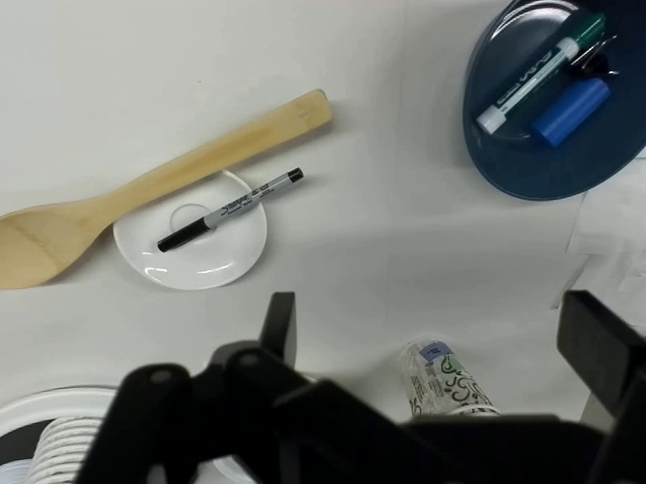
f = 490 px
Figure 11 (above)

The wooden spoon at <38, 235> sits 0.384m from the camera.
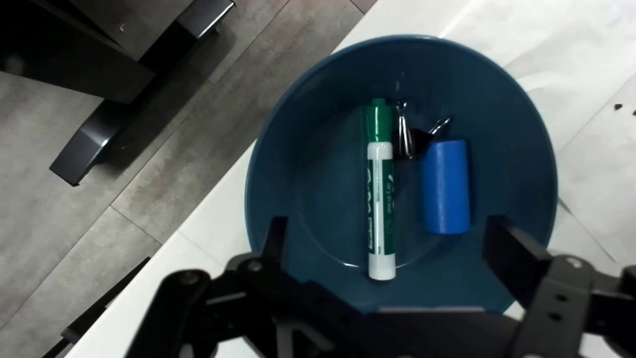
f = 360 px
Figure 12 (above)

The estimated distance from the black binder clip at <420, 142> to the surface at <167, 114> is 0.974m.
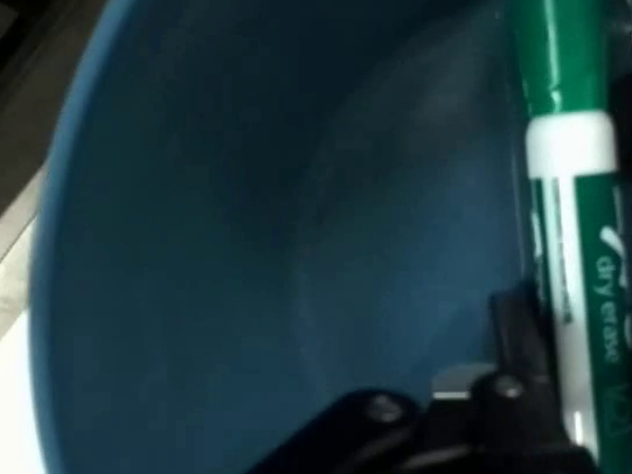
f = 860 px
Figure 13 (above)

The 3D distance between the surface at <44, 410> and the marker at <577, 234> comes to 0.094m.
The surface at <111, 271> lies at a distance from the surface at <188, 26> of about 0.036m.
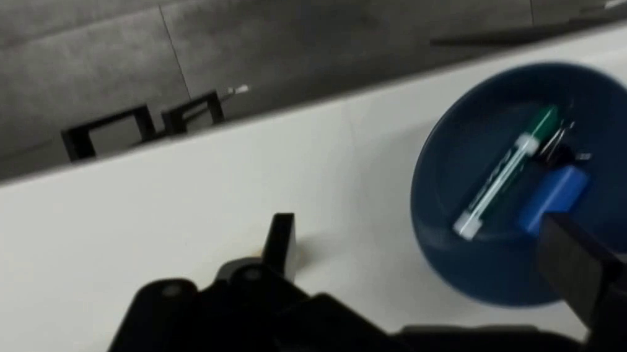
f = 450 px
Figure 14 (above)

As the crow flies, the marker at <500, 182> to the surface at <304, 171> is 0.156m.
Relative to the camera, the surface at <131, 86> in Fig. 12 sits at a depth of 0.844m.
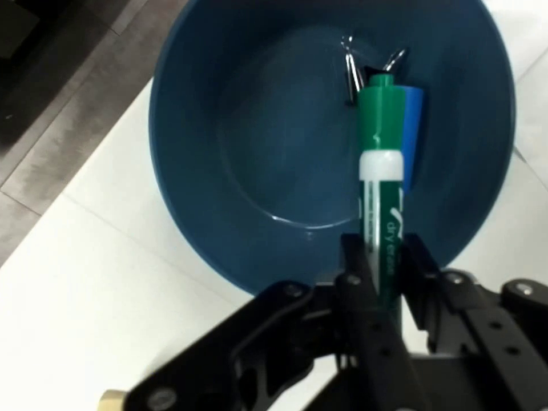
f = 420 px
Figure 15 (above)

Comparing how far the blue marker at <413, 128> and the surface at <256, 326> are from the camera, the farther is the blue marker at <413, 128>.
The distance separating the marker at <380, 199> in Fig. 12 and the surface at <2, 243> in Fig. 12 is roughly 1.259m.
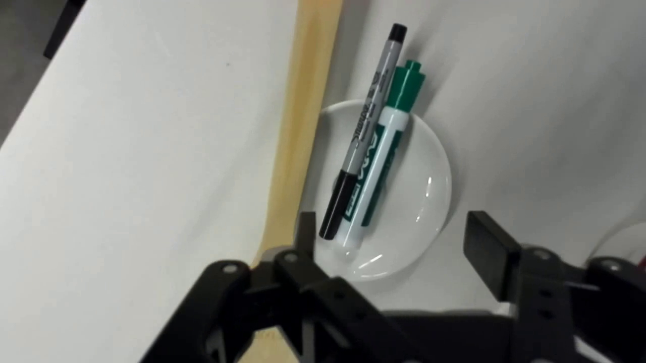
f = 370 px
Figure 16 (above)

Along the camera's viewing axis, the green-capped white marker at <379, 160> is 0.228m out.
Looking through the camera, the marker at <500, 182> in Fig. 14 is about 0.351m away.
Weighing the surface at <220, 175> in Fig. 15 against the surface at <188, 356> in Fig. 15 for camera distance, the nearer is the surface at <188, 356> in Fig. 15.
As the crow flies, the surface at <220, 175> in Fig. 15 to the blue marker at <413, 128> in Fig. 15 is 0.112m.
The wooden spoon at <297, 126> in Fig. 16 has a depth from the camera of 0.207m.
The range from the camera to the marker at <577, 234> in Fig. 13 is 0.154m.
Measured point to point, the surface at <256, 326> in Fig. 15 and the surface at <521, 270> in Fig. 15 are 0.273m apart.
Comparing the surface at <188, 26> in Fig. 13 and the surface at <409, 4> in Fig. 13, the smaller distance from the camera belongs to the surface at <188, 26> in Fig. 13.
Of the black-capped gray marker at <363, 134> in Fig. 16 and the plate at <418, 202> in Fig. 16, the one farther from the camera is the plate.
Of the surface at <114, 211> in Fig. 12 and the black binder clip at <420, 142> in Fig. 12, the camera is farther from the surface at <114, 211> in Fig. 12.
